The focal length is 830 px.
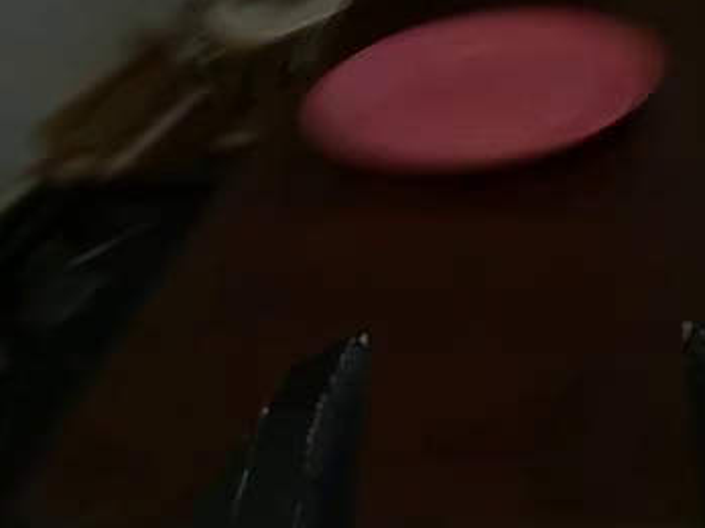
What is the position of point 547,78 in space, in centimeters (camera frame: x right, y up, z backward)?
(12.2, 11.6, -50.2)

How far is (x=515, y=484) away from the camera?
24.5cm

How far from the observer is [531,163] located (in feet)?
1.363

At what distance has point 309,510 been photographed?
7.6 centimetres

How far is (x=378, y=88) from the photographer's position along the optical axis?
54.0cm

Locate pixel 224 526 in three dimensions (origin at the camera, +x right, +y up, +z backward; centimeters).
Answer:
(-1.1, -2.3, -7.4)

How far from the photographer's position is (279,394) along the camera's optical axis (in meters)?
0.092

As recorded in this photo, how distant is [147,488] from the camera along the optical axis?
11.60 inches

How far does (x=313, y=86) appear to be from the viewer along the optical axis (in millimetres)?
570

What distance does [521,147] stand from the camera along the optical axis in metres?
0.422

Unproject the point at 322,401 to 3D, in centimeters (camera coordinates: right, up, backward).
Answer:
(-0.3, -1.5, -9.0)

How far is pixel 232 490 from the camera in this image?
0.256ft
